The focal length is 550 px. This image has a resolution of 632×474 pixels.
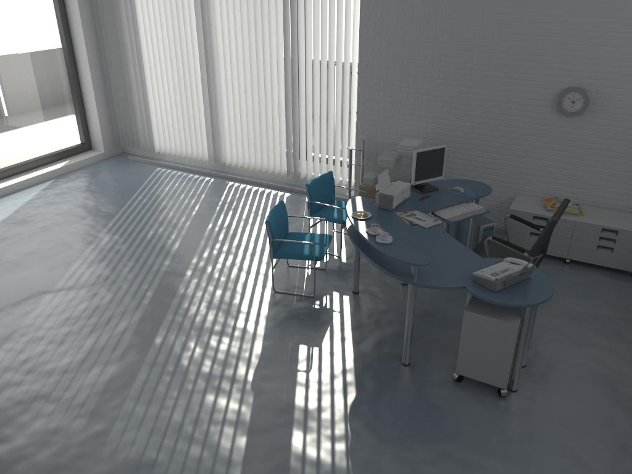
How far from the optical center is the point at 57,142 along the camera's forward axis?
808 centimetres

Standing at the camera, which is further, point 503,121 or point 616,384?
point 503,121

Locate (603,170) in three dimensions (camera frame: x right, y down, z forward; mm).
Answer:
(2841, -656, 5413)

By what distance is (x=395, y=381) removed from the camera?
12.9 feet

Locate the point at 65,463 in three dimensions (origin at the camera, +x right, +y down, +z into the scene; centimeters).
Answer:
(-151, 136, 328)

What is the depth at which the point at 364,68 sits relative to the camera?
6.15 m

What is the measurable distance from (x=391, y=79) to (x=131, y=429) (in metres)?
4.41

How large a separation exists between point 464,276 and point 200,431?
6.64ft

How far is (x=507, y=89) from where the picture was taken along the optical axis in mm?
5530

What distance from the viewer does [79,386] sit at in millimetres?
3882

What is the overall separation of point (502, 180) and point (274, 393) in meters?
3.55

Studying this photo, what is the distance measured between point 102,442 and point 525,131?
4.74m

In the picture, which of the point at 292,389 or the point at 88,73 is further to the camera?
the point at 88,73

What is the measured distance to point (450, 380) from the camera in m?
3.94

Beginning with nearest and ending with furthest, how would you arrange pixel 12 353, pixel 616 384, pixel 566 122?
pixel 616 384, pixel 12 353, pixel 566 122

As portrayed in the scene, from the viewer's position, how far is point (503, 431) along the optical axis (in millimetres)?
3501

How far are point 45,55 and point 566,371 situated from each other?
7549 mm

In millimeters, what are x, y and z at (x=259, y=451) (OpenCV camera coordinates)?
(-347, 1317, 3362)

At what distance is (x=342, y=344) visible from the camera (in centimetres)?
431

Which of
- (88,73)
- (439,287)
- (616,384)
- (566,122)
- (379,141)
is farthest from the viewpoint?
(88,73)

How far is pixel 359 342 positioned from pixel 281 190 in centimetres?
339

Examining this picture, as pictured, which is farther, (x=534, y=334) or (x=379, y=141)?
(x=379, y=141)

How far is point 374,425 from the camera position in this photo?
11.6 ft
